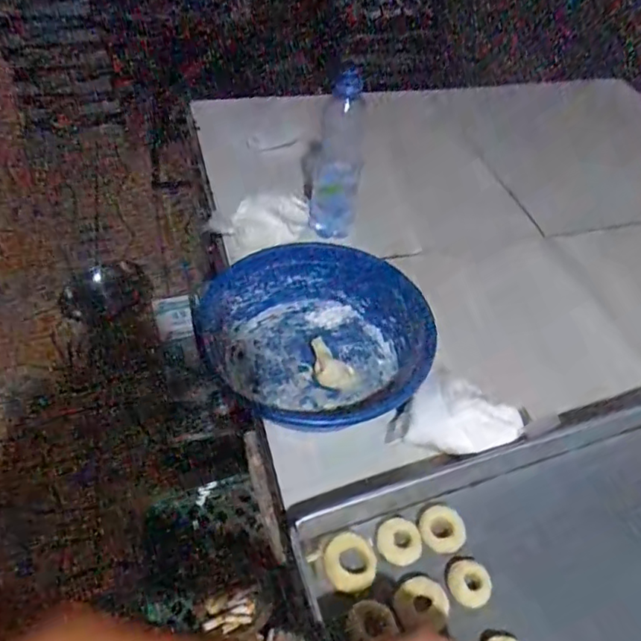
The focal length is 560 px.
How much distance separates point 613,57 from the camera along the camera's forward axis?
724 mm

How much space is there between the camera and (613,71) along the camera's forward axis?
2.416 feet

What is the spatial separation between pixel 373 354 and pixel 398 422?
112 mm

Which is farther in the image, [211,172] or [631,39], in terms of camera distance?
[211,172]

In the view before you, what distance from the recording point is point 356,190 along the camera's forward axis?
805 millimetres

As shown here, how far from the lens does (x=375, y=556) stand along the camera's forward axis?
0.53 metres

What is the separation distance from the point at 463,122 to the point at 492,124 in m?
0.04

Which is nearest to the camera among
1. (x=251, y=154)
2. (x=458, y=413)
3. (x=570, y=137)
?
(x=458, y=413)

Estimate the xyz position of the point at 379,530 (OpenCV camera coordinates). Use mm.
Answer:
(57, 201, 540)

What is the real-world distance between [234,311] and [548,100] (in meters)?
0.50

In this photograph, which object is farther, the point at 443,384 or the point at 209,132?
the point at 209,132

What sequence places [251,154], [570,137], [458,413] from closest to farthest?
[458,413]
[570,137]
[251,154]

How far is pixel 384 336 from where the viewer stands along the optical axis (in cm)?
71.6

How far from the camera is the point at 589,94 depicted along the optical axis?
0.75m

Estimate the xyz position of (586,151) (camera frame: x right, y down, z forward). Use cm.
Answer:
(37.3, -23.7, 79.1)

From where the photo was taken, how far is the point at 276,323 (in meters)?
0.72

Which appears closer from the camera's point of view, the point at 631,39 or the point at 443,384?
the point at 443,384

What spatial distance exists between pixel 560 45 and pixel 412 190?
0.26m

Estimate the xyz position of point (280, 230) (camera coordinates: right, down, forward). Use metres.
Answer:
(-0.059, -0.132, 0.829)

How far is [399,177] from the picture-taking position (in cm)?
80.8

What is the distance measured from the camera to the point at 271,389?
64.7cm

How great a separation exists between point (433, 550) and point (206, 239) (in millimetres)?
520

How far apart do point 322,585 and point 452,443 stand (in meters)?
0.19
